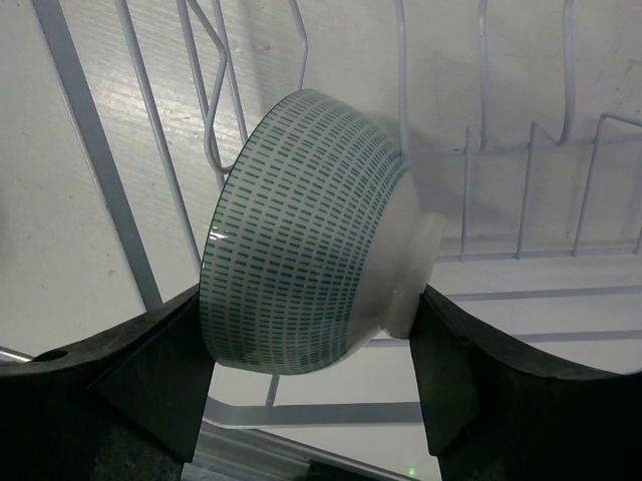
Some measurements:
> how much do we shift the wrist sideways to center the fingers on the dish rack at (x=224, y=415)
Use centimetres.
Close to 3.7 cm left.
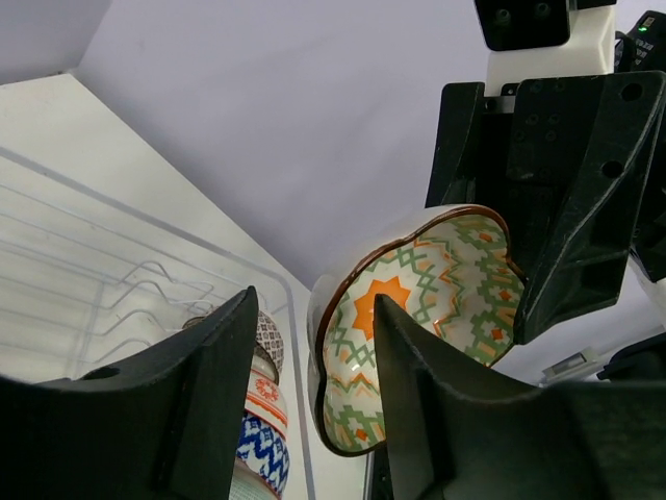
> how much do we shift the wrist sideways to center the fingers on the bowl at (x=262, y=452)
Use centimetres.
Close to 5.0 cm left.
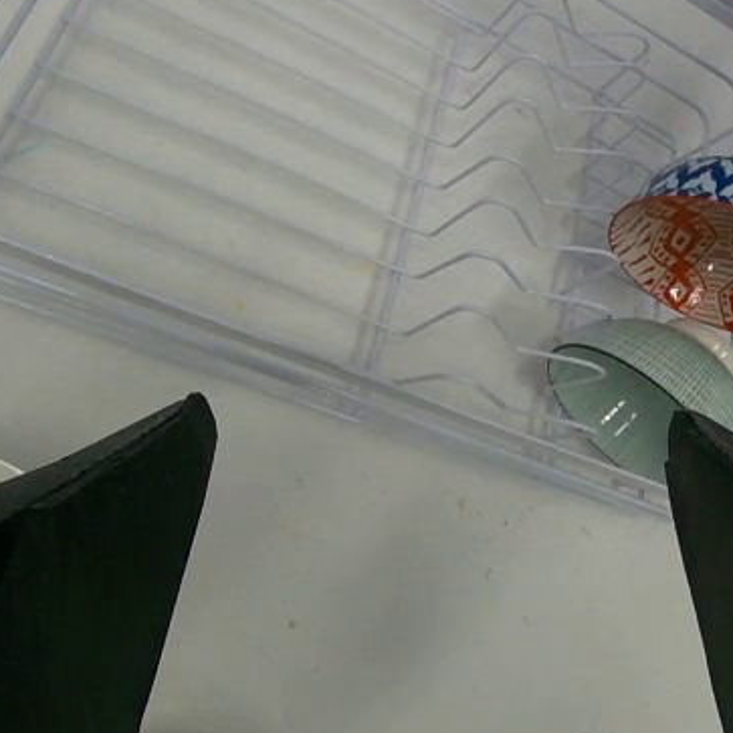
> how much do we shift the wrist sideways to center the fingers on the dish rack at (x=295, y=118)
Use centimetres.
Close to 9.5 cm left.
